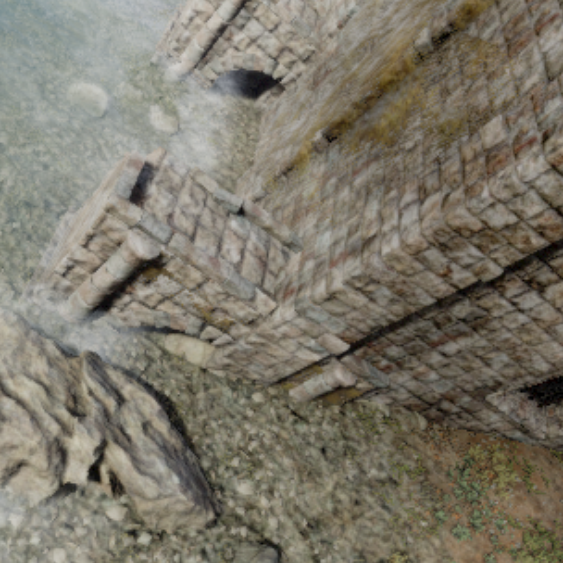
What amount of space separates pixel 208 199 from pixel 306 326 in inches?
114

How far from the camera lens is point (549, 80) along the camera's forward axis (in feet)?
27.9

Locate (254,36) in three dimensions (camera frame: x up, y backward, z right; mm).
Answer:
(6600, -16355, -783)

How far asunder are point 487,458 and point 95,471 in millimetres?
8002

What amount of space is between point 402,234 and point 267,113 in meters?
10.3

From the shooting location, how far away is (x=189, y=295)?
10.1 meters

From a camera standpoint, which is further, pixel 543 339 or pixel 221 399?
pixel 221 399

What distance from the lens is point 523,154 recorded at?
7668mm

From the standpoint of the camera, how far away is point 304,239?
11.7 m

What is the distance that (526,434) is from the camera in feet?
41.3

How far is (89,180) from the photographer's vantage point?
43.5ft

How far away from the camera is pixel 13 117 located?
1321cm

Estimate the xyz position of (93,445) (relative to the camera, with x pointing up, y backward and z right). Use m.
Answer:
(-2.41, -8.42, -2.77)

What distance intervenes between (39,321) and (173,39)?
981cm

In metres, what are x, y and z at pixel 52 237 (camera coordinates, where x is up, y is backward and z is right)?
(0.86, -11.71, -4.63)

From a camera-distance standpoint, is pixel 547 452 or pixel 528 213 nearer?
pixel 528 213

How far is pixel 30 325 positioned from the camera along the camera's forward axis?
9866mm

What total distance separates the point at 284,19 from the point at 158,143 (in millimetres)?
4701

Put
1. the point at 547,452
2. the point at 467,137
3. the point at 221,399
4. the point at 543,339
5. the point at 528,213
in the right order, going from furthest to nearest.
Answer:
the point at 547,452, the point at 221,399, the point at 543,339, the point at 467,137, the point at 528,213

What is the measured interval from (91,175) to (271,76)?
738cm

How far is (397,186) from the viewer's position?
10.1 meters

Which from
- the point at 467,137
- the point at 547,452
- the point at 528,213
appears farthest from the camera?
the point at 547,452
